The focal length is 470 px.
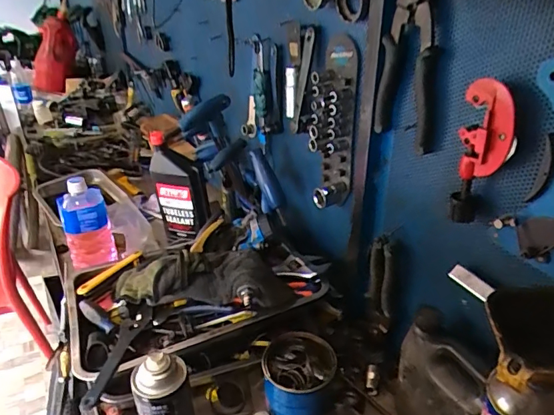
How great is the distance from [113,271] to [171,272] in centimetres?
18.9

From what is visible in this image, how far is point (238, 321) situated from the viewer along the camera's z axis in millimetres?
717

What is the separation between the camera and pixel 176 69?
3.960 feet

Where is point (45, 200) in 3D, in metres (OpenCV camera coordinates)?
(-0.599, -0.018, 1.210)

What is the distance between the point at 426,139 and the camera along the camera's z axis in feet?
1.770

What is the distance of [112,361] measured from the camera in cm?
62.9

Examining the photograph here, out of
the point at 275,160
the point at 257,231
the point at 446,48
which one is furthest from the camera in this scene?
the point at 275,160

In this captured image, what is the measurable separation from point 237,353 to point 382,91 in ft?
1.461

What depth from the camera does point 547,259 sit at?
439 millimetres

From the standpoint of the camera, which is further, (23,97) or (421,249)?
(23,97)

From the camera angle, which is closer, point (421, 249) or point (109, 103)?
point (421, 249)

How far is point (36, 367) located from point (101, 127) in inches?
39.05

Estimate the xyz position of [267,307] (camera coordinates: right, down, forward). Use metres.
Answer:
(-0.013, 0.149, 0.696)

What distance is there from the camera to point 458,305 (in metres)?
0.567

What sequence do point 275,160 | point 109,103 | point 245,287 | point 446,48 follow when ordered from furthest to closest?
point 109,103
point 275,160
point 245,287
point 446,48

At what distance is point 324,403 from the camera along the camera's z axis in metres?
0.688

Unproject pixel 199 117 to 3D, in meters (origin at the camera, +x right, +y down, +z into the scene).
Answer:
(-0.138, -0.161, 0.841)

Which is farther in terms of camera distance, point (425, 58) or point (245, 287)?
point (245, 287)

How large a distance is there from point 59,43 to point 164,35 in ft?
3.612

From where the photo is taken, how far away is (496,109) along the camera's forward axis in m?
0.435

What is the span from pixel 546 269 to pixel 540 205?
63 mm

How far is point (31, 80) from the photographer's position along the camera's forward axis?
77.49 inches

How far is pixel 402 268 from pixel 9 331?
1902 mm
